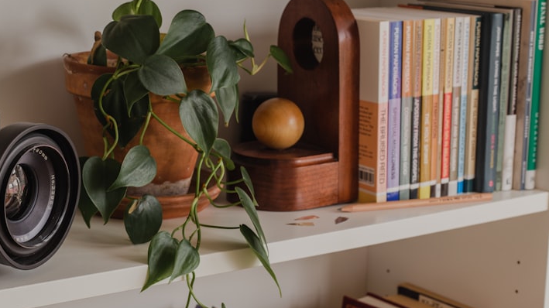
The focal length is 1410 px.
Say the depth of the wooden bookend at x=320, y=107. (in meters) Answer: 1.41 m
How much length does the terracotta pot at x=155, y=135 have, in meters? Answer: 0.16 m
How long is the pencil at x=416, y=202, measured along its longest visible side, in meters? Answer: 0.15 m
